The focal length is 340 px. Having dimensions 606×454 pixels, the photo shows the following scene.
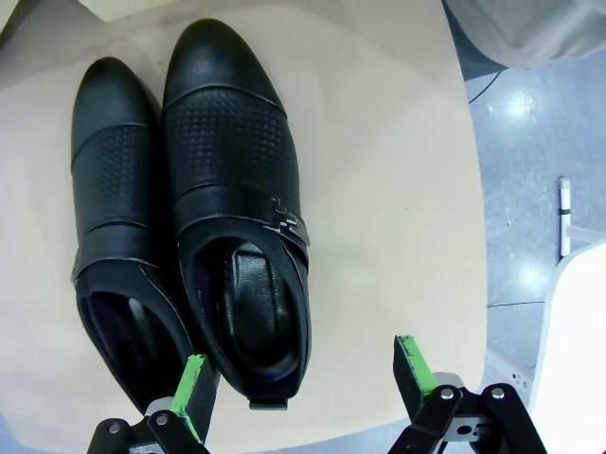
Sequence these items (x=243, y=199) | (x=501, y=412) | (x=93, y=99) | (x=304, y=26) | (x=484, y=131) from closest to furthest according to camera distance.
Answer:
(x=501, y=412)
(x=243, y=199)
(x=93, y=99)
(x=304, y=26)
(x=484, y=131)

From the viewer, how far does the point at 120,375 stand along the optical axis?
0.187 metres

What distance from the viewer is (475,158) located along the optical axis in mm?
281

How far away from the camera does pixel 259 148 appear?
20.9cm

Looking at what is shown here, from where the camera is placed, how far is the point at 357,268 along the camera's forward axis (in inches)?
11.22

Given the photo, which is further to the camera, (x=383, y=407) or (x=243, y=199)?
(x=383, y=407)

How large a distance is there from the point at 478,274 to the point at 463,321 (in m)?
0.048

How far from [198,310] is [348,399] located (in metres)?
0.198

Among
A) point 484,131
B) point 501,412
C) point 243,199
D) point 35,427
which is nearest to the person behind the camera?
point 501,412

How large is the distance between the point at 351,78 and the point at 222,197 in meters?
0.157

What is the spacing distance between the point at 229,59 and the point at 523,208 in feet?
4.651

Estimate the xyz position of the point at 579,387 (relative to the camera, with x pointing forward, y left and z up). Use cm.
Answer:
(36.0, -41.6, -23.1)

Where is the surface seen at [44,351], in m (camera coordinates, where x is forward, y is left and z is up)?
(0.269, 0.265, -0.120)

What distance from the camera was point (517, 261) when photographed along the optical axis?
4.184 ft

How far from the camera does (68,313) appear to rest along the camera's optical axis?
266mm

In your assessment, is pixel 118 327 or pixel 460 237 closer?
pixel 118 327

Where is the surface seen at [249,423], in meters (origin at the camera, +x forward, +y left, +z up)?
(0.300, 0.051, -0.184)

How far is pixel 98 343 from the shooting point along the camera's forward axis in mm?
183

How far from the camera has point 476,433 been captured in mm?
83

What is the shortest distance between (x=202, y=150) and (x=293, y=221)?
6.8cm

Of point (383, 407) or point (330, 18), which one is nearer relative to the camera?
point (330, 18)

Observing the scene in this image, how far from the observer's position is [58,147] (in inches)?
9.52

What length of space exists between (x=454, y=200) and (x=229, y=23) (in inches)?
9.62
